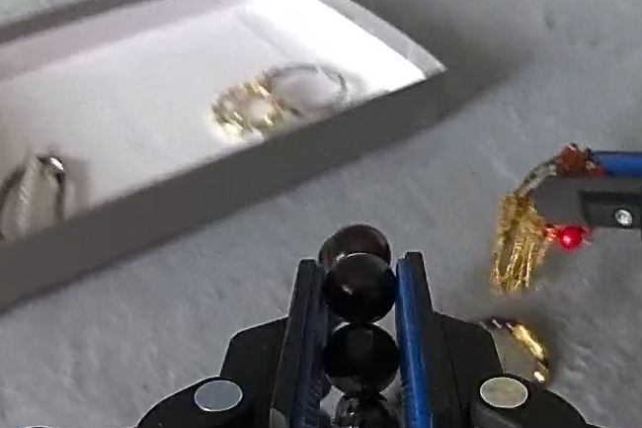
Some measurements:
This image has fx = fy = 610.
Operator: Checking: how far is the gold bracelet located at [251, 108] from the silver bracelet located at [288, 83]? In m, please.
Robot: about 0.035 m
